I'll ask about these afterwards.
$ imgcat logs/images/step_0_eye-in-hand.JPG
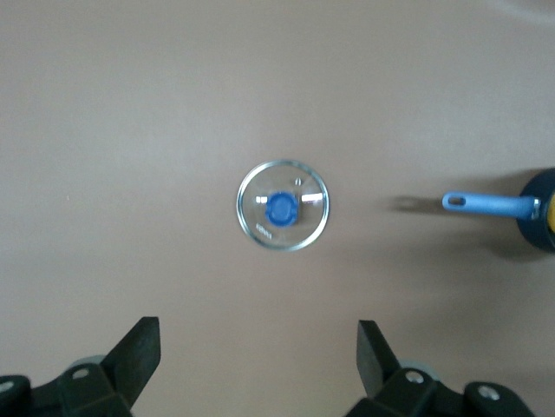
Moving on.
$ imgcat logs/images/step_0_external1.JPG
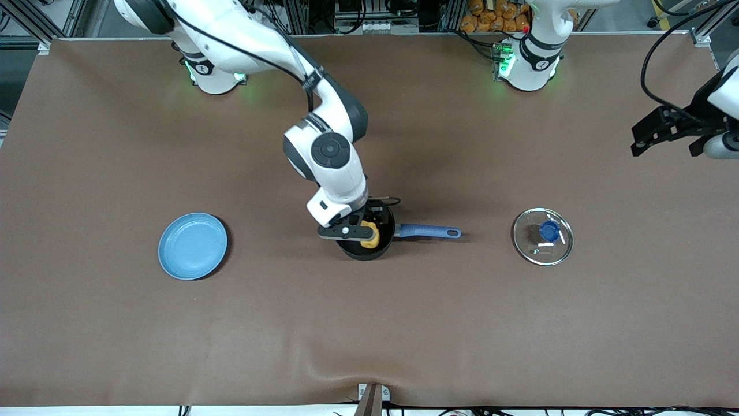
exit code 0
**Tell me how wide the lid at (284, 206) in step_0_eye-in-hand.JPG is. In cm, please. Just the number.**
17.4

